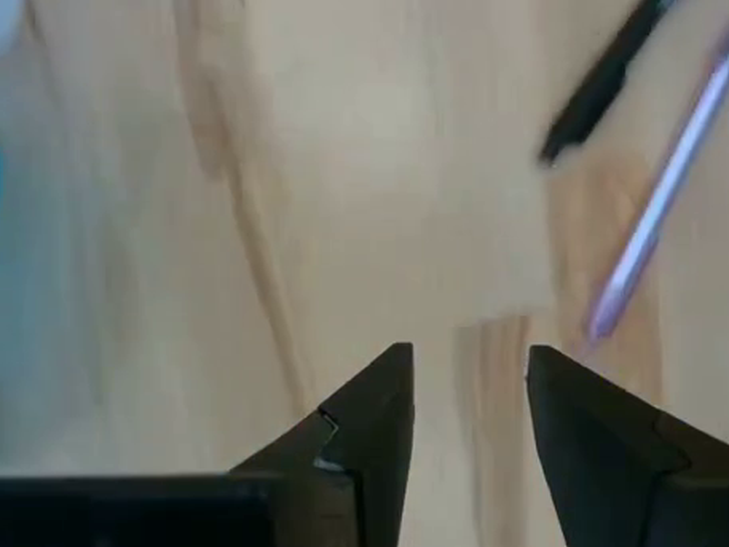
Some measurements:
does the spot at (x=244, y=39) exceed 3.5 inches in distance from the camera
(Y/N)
Y
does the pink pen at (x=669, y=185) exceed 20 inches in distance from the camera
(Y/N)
N
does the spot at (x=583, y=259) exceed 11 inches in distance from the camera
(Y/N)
N
